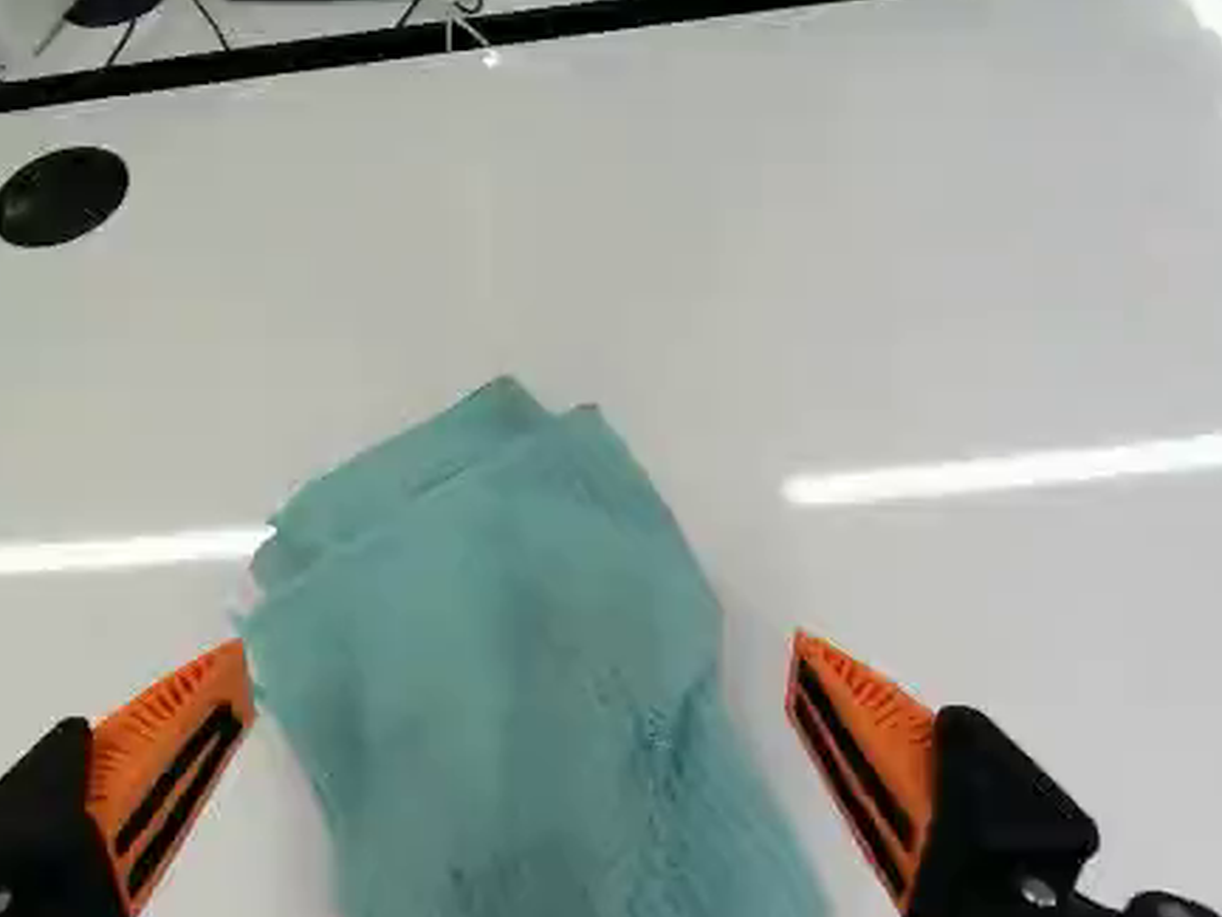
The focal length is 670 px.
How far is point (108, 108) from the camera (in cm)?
46.9
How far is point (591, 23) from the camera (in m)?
0.485
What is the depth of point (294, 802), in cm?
25.9
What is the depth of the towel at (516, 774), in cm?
25.3
